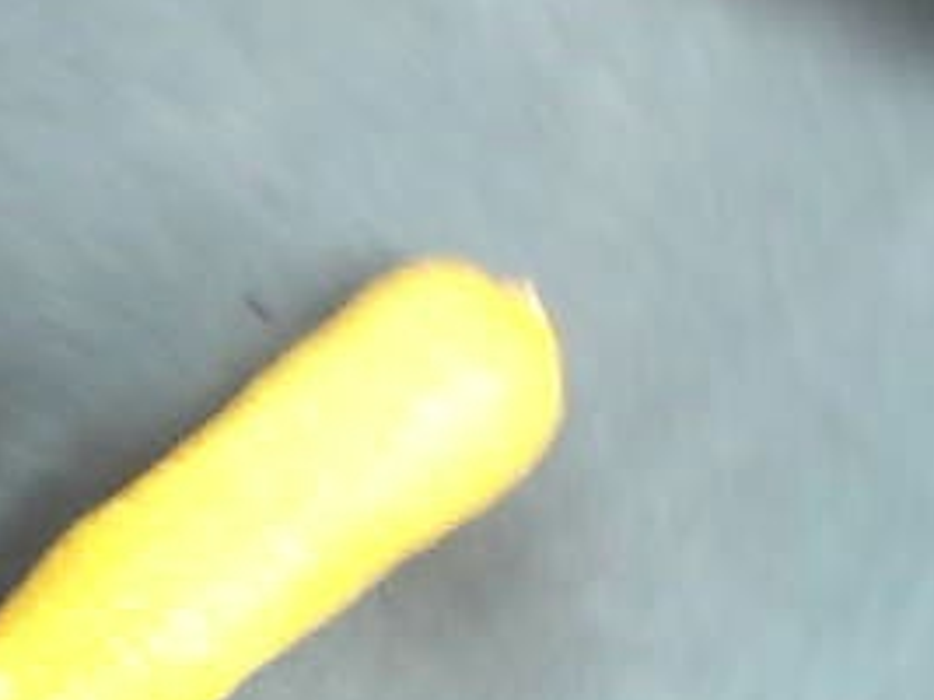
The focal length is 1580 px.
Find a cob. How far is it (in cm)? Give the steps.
Pixel: (260, 526)
Edge pixels: (164, 452), (310, 632)
Size in pixels = √((310 − 164)² + (632 − 452)²) = 232 px
True size ≈ 4.1 cm
Depth = focal length × true size / size in pixels = 1580 × 4.1 / 232 = 27.9 cm
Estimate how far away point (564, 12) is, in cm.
36.8
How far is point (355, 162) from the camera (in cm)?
34.6
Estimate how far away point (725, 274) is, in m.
0.346
